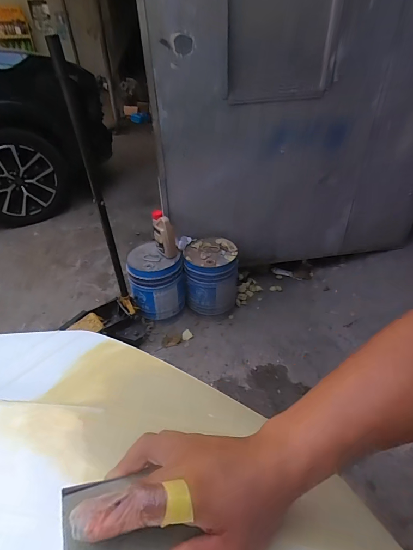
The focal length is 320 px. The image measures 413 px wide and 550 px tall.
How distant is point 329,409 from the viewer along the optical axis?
0.889ft

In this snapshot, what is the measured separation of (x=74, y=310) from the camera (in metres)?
1.711

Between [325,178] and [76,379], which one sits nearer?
[76,379]

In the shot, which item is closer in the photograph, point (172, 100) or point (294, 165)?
point (172, 100)

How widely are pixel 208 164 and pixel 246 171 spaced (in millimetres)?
196

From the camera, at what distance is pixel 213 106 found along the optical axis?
50.92 inches

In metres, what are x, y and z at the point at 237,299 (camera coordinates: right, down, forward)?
(0.171, 0.132, 1.770)

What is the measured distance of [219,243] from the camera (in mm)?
1583

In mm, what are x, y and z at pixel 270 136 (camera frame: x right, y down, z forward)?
(288, -622, 1461)

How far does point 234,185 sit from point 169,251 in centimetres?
48.5

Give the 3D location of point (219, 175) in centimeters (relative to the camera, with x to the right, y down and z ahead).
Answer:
(6.5, -48.5, 158.1)

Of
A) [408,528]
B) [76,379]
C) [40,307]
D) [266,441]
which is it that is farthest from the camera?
[40,307]

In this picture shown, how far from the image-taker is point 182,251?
1.552 metres

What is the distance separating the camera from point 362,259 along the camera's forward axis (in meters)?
1.990

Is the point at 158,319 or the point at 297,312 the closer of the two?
the point at 158,319

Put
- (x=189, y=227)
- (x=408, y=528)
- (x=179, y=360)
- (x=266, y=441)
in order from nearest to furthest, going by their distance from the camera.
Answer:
(x=266, y=441) < (x=408, y=528) < (x=179, y=360) < (x=189, y=227)

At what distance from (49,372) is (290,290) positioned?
1667 millimetres

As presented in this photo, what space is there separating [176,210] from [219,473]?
1500 millimetres

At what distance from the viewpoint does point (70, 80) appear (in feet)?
7.401

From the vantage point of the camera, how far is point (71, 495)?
0.837 ft

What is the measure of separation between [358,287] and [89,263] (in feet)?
5.673

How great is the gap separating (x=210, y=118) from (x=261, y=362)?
1095 mm

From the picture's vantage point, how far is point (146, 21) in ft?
3.461
